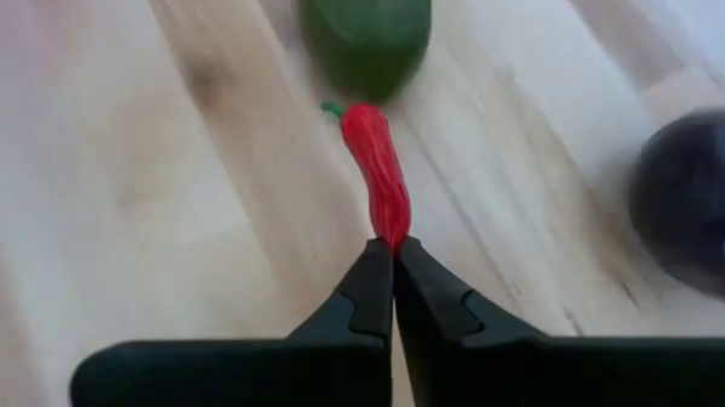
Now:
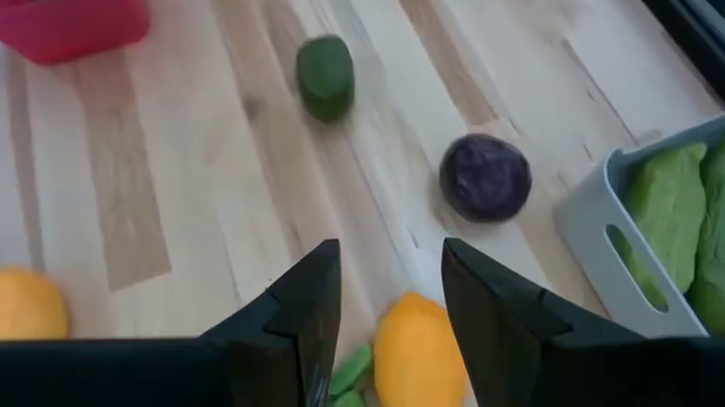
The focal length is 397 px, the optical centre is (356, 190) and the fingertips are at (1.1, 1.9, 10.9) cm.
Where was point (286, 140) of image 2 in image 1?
[285, 144]
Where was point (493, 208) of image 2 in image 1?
out of view
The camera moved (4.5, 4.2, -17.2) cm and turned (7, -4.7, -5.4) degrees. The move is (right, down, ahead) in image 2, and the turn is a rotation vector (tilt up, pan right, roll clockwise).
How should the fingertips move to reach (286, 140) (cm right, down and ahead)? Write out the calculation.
Match in image 1: (285, 144)
Lens distortion: small
Without the rotation = (285, 144) rotated by (-7, 4.7, 5.4) degrees = (321, 188)
Shift in y = 188 - 140 = 48 px
Pixels from centre = 188 - 190 = -2 px
Depth = (focal length * move down - pixels from centre * move ahead) / shift = (397 * 4.2 - (-2) * (-17.2)) / 48 = (1667.4 - 34.4) / 48 = 1633 / 48 = 34.0 cm
Right of the camera = (x - centre x) * depth / focal length = (286 - 356) * 34.0 / 397 = -6.0 cm
Down from the camera = (y - centre y) * depth / focal length = (140 - 190) * 34.0 / 397 = -4.3 cm
Offset = (right, down, depth) - fingertips = (-6.0, -4.3, 34.0) - (1.1, 1.9, 10.9) = (-7.1, -6.2, 23.1) cm
Is that point where the fingertips would close? no
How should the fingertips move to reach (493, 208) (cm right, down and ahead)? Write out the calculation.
Match in image 1: out of view, so can't triangulate
Depth by eye ≈ 27.0 cm
Right of the camera = (x - centre x) * depth / focal length = (493 - 356) * 27.0 / 397 = 9.3 cm
Down from the camera = (y - centre y) * depth / focal length = (208 - 190) * 27.0 / 397 = 1.2 cm
Offset = (right, down, depth) - fingertips = (9.3, 1.2, 27.0) - (1.1, 1.9, 10.9) = (8.2, -0.7, 16.1) cm
Is that point where the fingertips would close? no
